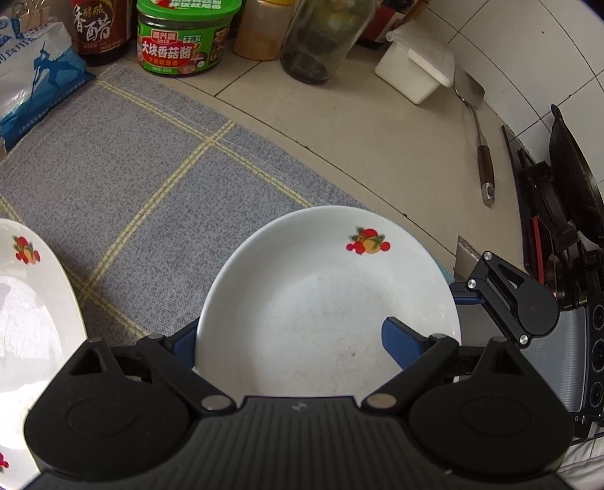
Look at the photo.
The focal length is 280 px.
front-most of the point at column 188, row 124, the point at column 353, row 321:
the point at column 353, row 321
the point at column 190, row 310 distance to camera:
166 millimetres
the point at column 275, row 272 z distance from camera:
159 millimetres
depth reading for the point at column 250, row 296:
151 millimetres
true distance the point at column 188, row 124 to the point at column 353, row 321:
203 millimetres
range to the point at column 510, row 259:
329 millimetres
